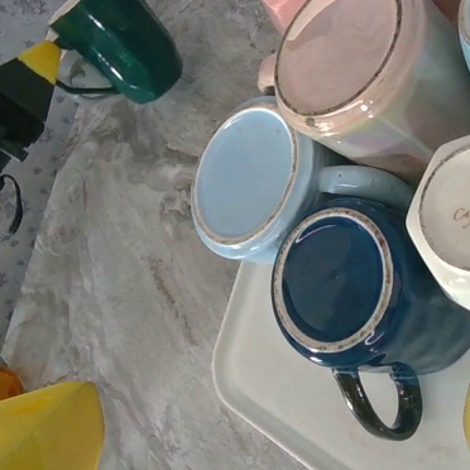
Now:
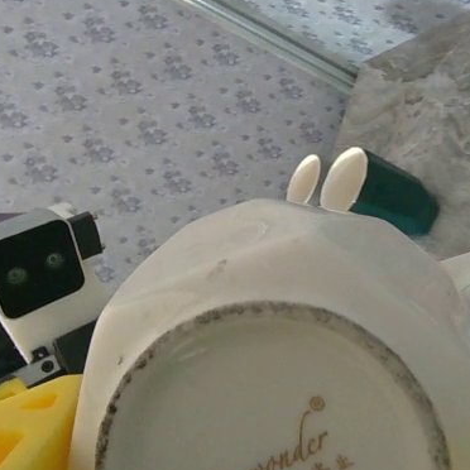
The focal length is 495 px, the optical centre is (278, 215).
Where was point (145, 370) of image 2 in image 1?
moved
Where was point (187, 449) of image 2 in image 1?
out of view
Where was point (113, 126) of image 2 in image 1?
out of view
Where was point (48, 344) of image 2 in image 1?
out of view
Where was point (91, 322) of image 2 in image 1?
out of view
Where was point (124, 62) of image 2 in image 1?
out of view
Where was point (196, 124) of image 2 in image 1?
out of view
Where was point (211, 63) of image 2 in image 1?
out of view
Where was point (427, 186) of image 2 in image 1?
[201, 44]
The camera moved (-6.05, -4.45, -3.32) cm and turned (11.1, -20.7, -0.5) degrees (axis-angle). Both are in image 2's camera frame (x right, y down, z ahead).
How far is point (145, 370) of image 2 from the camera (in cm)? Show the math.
Match in image 1: it moved, so can't triangulate
Depth by eye ≈ 6.8 cm
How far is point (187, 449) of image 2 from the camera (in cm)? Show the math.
Match in image 1: out of view, so can't triangulate
Depth by eye ≈ 6.9 cm
